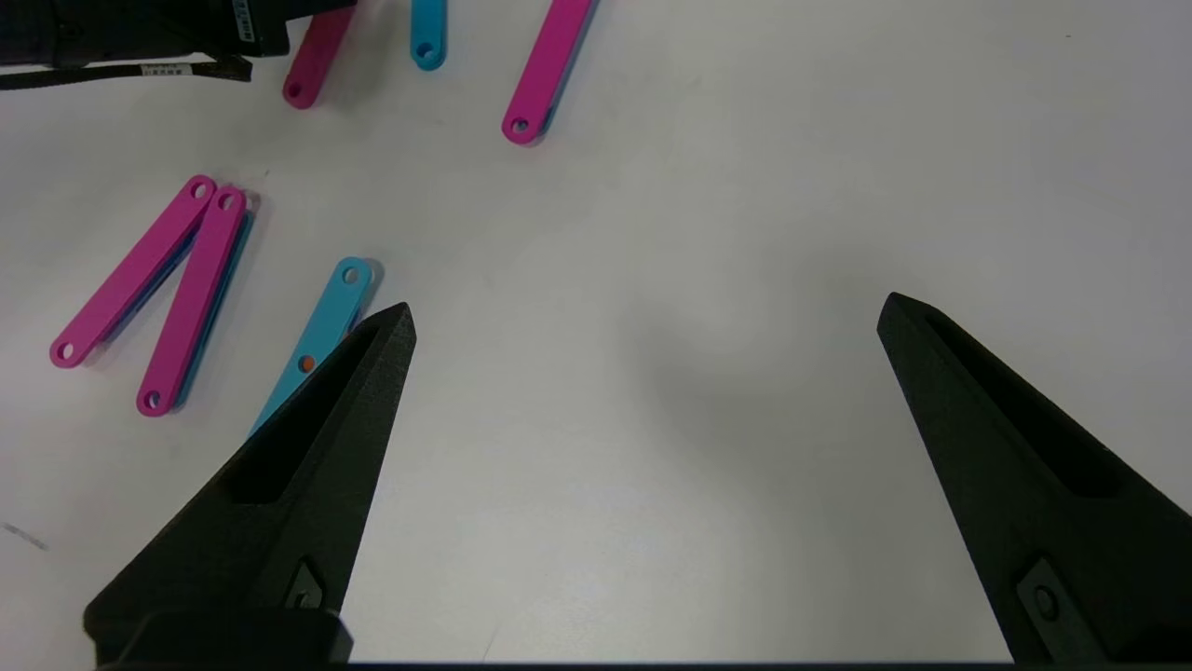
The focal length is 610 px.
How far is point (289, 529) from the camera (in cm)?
7.2
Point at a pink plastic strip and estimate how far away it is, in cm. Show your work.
Position in the image: (155, 250)
Edges: (57, 365), (213, 181)
Size in the image = √((213 − 57)² + (365 − 181)²) = 241 px
Physical size ≈ 13.0 cm
Depth = focal length × physical size / size in the image = 610 × 13.0 / 241 = 32.9 cm
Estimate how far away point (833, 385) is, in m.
0.28
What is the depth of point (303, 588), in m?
0.08
